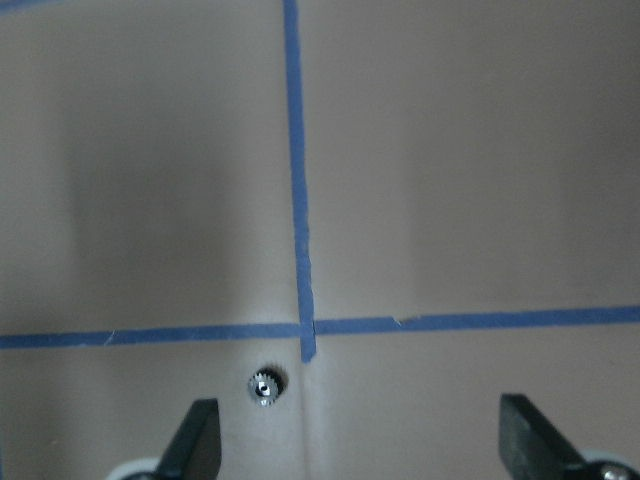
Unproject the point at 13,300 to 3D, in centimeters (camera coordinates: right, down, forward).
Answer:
(-22.3, 4.4, 33.5)

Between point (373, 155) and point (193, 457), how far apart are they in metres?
0.213

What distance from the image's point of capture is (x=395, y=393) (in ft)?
0.949

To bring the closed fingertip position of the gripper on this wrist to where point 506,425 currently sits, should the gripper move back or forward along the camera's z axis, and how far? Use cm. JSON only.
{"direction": "back", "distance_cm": 2.1}

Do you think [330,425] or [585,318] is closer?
[585,318]

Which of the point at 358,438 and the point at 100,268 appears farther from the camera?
the point at 100,268

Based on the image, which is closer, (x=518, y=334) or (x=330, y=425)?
(x=518, y=334)

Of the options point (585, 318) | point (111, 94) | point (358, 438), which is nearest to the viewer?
point (585, 318)

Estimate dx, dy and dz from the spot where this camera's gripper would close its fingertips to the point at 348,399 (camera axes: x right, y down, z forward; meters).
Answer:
(0.005, 0.043, 0.134)

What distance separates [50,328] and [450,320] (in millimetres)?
276

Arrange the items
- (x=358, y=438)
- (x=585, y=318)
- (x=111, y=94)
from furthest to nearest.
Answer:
(x=111, y=94)
(x=358, y=438)
(x=585, y=318)

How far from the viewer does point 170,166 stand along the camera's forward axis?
0.312 metres

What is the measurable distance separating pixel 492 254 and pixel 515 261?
0.045 feet

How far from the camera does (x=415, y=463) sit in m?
0.288

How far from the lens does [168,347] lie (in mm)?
315

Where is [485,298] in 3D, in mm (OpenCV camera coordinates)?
(98, 35, 279)

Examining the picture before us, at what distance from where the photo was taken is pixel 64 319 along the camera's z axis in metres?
0.328

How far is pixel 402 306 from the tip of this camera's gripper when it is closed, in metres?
0.134

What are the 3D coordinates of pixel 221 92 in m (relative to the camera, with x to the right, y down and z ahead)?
(-0.066, -0.097, 0.305)

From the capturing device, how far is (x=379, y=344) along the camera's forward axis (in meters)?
0.290

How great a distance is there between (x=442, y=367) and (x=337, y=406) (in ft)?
0.231

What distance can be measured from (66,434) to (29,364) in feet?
0.186

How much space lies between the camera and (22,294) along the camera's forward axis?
0.334 m

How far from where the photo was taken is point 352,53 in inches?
11.40

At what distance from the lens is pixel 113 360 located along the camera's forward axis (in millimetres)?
322

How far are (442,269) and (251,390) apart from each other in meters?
0.146

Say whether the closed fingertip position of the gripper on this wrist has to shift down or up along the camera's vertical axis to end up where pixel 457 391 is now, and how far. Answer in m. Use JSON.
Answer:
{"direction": "down", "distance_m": 0.035}
